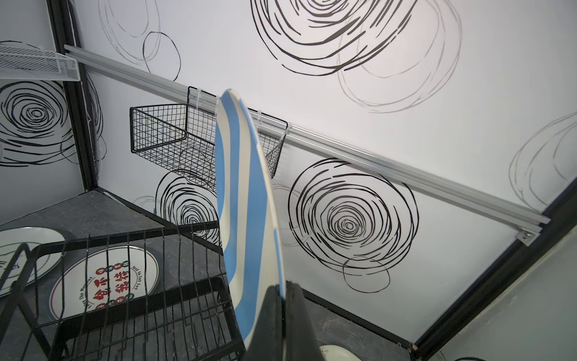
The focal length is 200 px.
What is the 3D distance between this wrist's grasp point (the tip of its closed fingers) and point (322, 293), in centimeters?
60.3

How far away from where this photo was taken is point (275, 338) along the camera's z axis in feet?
0.206

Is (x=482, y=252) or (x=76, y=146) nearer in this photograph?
(x=482, y=252)

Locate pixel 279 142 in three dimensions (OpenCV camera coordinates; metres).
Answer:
(-0.007, -0.079, 0.459)

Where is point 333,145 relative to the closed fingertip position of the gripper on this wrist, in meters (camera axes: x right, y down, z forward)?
(0.110, -0.118, 0.335)

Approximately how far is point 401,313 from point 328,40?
66.7 centimetres

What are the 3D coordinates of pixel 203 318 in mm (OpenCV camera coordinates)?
(-168, 278, 432)

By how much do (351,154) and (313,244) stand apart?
27.2cm

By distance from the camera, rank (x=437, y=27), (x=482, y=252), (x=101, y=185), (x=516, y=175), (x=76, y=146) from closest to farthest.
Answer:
(x=437, y=27)
(x=516, y=175)
(x=482, y=252)
(x=76, y=146)
(x=101, y=185)

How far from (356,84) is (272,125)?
19.2cm

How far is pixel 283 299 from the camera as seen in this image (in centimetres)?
8.1

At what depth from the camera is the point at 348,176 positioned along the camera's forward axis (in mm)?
481

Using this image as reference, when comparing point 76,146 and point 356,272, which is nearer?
point 356,272

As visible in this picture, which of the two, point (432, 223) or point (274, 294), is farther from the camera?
point (432, 223)

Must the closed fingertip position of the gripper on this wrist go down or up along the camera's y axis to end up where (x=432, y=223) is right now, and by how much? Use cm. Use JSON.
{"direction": "down", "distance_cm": 4.3}

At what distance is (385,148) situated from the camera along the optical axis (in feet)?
1.411

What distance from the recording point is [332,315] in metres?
0.560

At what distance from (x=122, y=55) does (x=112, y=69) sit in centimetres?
5.8

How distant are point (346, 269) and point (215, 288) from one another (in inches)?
13.96

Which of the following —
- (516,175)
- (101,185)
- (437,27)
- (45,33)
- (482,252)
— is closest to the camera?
(437,27)

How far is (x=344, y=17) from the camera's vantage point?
376 mm

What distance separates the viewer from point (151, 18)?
0.495 metres

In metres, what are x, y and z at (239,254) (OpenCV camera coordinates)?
(-0.034, 0.056, 0.162)

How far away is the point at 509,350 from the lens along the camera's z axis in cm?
38.0

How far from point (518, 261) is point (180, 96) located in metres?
0.804

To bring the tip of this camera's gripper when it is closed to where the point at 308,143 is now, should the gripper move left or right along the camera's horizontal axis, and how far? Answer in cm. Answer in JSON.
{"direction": "right", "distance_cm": 5.9}

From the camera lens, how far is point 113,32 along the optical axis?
1.783 feet
